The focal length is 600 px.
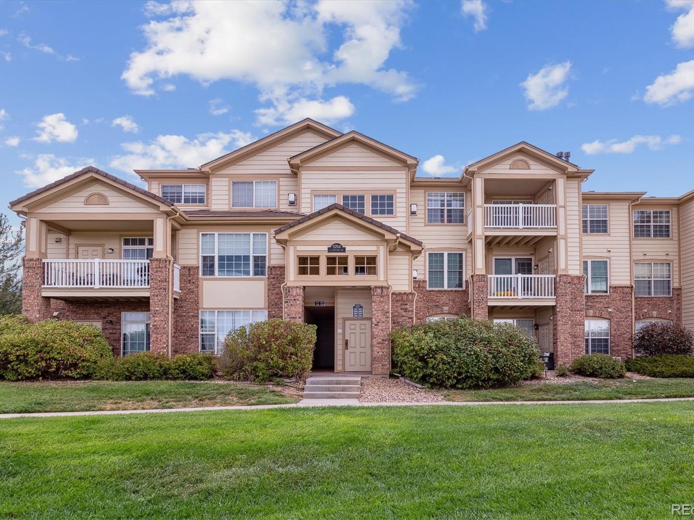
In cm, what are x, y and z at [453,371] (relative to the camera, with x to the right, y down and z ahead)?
(297, 309, 1647)

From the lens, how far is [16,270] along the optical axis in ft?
103

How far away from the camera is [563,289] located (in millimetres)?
22125

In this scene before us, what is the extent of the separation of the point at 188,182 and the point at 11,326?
8566 millimetres

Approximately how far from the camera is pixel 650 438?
9026 millimetres

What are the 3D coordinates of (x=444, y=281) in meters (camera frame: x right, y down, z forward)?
(3.90, 0.87, 23.75)

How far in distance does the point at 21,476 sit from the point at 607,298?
75.4 ft

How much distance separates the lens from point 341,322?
20.5 m

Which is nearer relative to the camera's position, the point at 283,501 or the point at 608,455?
the point at 283,501

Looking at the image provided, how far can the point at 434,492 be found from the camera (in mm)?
7038

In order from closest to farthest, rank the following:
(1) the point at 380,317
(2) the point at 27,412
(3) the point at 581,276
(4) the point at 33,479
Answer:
(4) the point at 33,479
(2) the point at 27,412
(1) the point at 380,317
(3) the point at 581,276

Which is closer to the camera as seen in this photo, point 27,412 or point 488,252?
point 27,412

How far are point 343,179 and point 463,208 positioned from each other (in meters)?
5.08

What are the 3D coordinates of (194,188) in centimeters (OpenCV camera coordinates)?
(-619, -292, 2433)

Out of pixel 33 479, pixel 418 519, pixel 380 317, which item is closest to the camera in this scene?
pixel 418 519

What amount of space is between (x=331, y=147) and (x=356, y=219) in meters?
4.83

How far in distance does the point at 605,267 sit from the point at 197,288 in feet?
55.2

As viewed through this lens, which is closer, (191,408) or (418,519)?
(418,519)

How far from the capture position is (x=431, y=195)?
24196mm

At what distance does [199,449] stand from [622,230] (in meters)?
22.0

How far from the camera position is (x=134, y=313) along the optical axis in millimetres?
22302

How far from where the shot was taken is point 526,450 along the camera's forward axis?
856cm

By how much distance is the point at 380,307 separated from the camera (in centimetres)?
1887
